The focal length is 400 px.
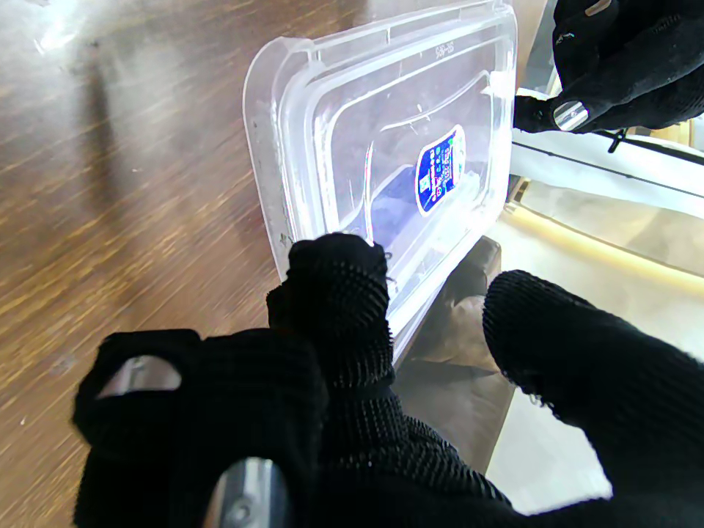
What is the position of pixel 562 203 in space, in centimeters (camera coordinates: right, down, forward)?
(50.2, -14.5, 100.5)

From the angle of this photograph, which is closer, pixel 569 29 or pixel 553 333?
pixel 553 333

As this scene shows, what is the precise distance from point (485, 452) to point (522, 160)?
0.780 metres

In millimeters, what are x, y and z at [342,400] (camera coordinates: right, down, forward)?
(-2, 25, 73)

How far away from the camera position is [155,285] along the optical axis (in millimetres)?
164

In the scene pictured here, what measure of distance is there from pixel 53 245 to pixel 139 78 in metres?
0.059

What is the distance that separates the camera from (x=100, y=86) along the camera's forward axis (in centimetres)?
11.2

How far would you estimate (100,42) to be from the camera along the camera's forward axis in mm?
107

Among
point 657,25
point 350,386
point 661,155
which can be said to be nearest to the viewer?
point 350,386

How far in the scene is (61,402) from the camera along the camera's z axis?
144 millimetres

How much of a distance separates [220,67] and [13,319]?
0.113 meters

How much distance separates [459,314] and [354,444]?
2.439 ft

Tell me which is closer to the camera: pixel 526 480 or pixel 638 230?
pixel 526 480

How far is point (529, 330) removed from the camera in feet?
0.269

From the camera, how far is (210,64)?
144mm

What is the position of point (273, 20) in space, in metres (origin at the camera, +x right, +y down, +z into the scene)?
(-0.033, -0.102, 0.164)

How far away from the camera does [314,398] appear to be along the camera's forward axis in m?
0.055

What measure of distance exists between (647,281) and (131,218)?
100.6 cm

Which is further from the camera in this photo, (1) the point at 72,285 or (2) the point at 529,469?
(2) the point at 529,469

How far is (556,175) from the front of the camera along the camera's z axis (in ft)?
3.570

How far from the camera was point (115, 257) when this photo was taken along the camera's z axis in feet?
0.460

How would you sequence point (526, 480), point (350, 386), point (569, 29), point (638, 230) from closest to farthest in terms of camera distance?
point (350, 386)
point (569, 29)
point (526, 480)
point (638, 230)

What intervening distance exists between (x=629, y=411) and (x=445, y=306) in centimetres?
74.2
